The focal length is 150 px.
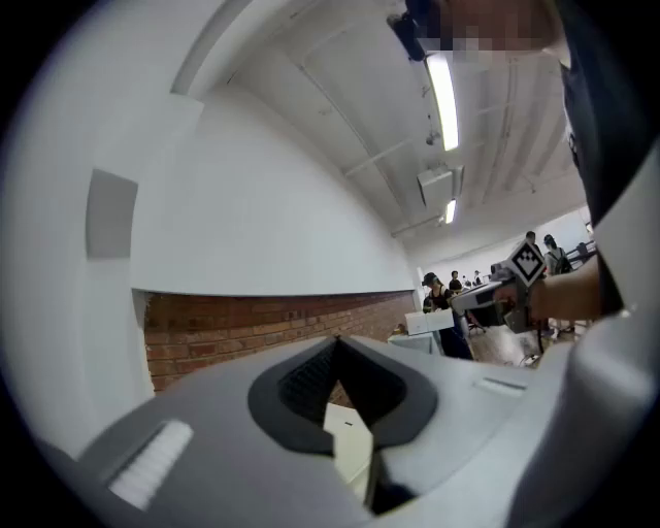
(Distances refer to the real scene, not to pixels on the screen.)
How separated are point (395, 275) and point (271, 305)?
8.139 ft

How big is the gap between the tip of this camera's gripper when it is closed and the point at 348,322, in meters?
1.37

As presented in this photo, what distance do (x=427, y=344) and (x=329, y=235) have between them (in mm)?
1816

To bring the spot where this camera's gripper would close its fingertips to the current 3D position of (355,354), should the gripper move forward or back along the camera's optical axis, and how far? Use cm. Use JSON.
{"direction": "back", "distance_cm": 2.1}

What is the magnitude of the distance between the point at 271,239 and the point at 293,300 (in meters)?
0.41

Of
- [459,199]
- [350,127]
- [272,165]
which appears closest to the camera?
[272,165]

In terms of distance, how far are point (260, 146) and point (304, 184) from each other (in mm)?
439

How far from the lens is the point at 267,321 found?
77.3 cm

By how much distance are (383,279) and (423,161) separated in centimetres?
206.1

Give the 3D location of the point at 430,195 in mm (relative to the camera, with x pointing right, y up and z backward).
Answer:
(1658, 1134, -2250)

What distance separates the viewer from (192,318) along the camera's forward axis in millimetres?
488

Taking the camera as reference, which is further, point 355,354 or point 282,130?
point 282,130

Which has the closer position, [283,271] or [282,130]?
[283,271]

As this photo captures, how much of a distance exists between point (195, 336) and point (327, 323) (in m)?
0.87

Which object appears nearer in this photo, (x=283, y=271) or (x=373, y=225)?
(x=283, y=271)

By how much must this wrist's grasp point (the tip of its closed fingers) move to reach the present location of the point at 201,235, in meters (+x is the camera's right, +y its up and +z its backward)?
(-0.507, 0.155, -0.373)

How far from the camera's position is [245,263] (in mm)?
616

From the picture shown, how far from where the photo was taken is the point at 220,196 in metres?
0.58

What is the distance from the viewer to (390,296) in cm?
263.1

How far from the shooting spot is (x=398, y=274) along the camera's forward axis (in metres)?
3.02

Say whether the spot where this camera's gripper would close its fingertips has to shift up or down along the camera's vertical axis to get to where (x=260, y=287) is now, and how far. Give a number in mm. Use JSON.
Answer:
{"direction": "down", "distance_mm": 57}

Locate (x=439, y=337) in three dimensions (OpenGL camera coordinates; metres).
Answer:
(1.462, -1.032, -1.743)

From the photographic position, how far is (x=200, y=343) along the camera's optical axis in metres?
0.48

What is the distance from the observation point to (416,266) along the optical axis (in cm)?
476.7

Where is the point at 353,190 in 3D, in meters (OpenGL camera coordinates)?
(0.313, 1.094, -2.213)

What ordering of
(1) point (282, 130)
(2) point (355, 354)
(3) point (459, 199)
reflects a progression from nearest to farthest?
(2) point (355, 354) < (1) point (282, 130) < (3) point (459, 199)

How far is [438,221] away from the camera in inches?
131.97
